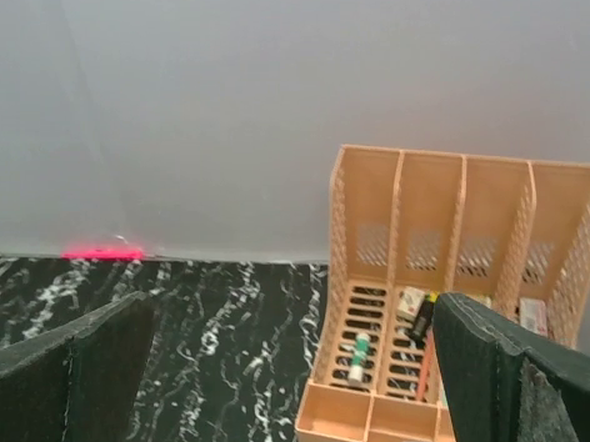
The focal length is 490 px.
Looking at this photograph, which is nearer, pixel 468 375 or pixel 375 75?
pixel 468 375

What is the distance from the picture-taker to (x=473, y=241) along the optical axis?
0.705 metres

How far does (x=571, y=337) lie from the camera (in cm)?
59.7

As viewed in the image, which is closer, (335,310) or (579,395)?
(579,395)

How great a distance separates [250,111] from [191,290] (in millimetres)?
327

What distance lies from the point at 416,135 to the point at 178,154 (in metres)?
0.377

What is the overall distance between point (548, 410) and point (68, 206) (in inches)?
37.28

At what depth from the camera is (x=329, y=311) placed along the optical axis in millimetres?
689

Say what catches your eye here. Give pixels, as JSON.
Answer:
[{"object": "peach-orange slotted organizer", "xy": [445, 279]}]

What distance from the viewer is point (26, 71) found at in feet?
2.464

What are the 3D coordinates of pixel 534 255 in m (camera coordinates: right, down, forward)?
(0.349, 0.050, 0.694)

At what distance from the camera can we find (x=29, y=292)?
89.5 cm

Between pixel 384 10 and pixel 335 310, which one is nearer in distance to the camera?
pixel 384 10

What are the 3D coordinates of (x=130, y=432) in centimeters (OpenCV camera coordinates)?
(-4.1, 5.3, 12.2)

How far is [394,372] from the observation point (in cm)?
69.2

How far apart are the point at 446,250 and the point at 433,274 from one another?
0.059 metres

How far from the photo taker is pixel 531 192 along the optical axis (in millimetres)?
570

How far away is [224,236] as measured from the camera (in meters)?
0.902
